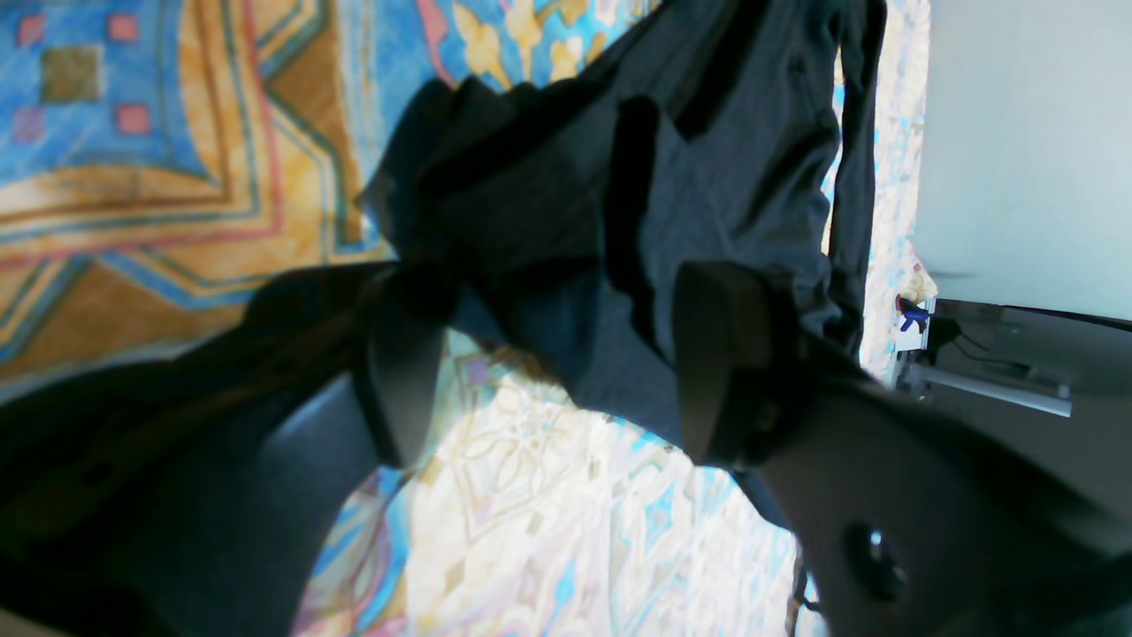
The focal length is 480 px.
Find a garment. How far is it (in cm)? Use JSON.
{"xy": [705, 120], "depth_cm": 19.9}
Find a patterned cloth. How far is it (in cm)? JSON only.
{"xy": [202, 111], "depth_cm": 7.7}
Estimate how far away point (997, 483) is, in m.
0.050
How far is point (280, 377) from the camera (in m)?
0.068
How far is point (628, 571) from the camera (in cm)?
21.8
